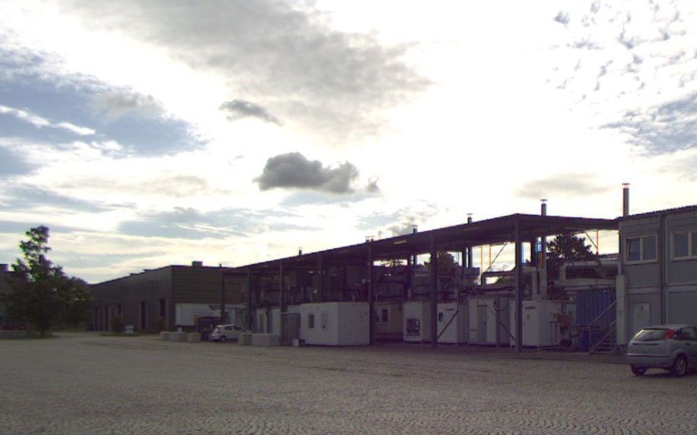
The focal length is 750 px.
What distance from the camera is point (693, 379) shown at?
1806 cm

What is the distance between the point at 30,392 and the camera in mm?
15270

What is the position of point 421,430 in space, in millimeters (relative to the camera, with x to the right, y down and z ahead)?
(892, 2516, 9007)

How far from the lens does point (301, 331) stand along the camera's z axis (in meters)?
54.8

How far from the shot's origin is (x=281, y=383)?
17079mm

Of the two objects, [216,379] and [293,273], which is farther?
[293,273]

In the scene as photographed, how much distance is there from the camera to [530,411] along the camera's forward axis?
10524 mm

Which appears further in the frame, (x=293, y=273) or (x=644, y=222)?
(x=293, y=273)

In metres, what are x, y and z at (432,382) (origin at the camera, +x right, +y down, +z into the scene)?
(1.98, 3.73, 17.30)

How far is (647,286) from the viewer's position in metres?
29.6

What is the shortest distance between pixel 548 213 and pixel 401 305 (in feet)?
46.0

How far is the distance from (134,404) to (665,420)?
28.5ft

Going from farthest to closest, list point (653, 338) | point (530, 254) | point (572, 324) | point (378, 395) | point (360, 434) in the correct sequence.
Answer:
point (530, 254) > point (572, 324) > point (653, 338) > point (378, 395) > point (360, 434)

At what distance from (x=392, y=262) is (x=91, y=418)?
1838 inches

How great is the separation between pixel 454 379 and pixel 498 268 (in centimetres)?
2935

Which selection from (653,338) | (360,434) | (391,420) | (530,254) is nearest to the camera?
(360,434)

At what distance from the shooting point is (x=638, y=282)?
30.1m

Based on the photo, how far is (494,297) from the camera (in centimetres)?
4267

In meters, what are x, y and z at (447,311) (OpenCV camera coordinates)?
(6.25, 5.68, 46.74)

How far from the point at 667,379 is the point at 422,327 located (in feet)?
105

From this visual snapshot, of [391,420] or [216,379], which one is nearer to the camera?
[391,420]

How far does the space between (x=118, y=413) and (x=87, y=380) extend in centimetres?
755

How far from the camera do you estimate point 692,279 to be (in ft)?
90.7
